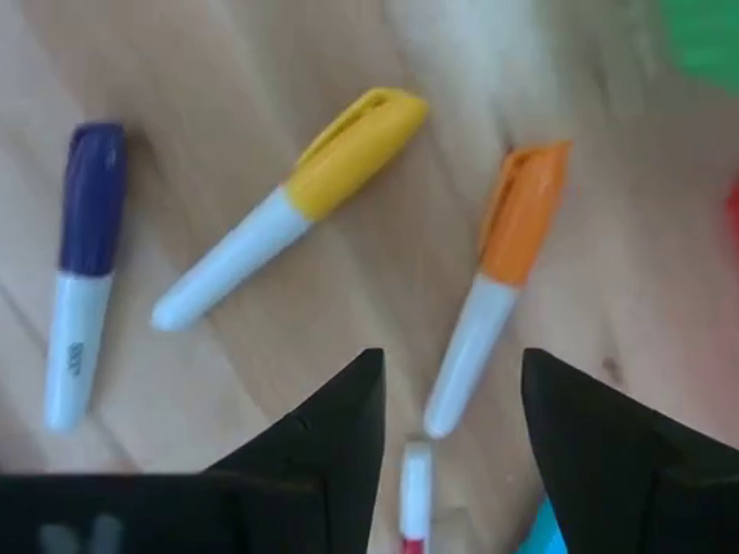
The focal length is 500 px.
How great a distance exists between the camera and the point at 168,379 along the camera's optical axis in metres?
0.147

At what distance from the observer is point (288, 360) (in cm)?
14.5

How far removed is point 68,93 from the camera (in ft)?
0.404

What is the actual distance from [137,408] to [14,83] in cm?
9.0

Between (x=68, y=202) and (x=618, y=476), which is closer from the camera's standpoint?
(x=618, y=476)

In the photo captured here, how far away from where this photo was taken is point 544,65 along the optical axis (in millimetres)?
119

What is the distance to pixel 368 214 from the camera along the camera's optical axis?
131 mm

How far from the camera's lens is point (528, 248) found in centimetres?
12.3

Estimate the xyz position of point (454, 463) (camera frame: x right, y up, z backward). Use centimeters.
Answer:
(2.7, -5.9, -15.6)

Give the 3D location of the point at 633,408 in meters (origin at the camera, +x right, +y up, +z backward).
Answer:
(0.039, -0.020, -0.071)

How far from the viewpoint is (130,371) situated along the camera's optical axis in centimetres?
14.7

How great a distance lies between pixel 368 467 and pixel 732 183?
12.2cm

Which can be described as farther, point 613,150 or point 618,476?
point 613,150

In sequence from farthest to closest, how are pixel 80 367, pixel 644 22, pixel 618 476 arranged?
pixel 80 367 → pixel 644 22 → pixel 618 476

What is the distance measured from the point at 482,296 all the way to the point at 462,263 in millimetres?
12

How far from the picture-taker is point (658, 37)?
0.381 feet

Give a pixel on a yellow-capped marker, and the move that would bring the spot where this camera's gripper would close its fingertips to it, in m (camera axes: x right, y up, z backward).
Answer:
[293,203], offset (-0.037, 0.037, -0.013)

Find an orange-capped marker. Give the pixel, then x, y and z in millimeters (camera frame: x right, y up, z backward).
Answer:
(493, 280), at (32, -1, -126)

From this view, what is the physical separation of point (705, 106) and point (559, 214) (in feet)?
0.148
